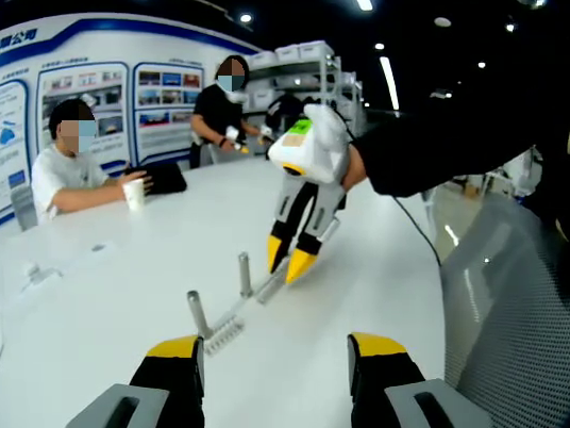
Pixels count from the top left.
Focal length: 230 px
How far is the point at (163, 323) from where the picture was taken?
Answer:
20.8 centimeters from the camera.
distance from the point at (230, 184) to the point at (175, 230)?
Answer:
They're about 41.5 centimeters apart.
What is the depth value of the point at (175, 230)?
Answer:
It's about 44.3 centimeters away.
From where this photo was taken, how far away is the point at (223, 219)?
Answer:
Estimated at 49.7 centimeters.
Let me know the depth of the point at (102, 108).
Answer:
The camera is 139.5 centimeters from the point at (102, 108).
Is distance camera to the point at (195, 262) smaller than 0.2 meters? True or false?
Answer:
false
